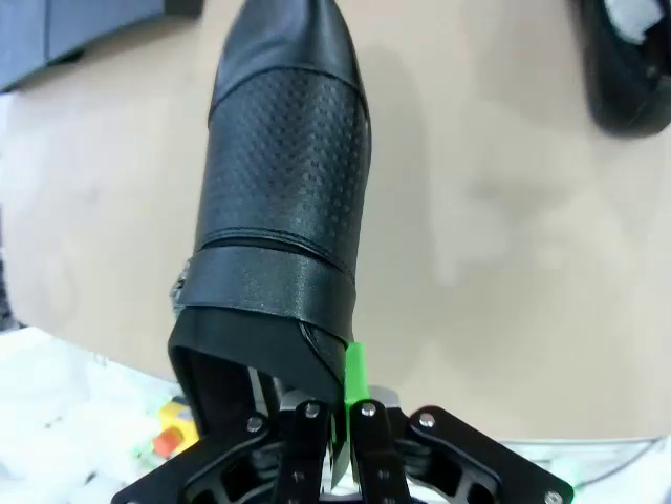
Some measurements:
What's the distance from my viewpoint to pixel x=93, y=131? (Unit: millimeters) Just the number. Answer: 391
Report the depth value at pixel x=486, y=41. (Unit: millimeters) Just the number. Answer: 258
does pixel x=656, y=253 sit closer to the lens than pixel x=326, y=344 does
Return a boolean. Answer: false
Tell me the distance between the camera and pixel x=136, y=322. (Unit: millimeters) Just the number. Answer: 403
Which of these two is further from the camera: pixel x=214, y=447, pixel x=105, y=269? Answer: pixel x=105, y=269
Estimate, in the real 3D scene, the distance from pixel x=326, y=344 to pixel x=656, y=253. (Unit: millimeters) Just the number. Answer: 299
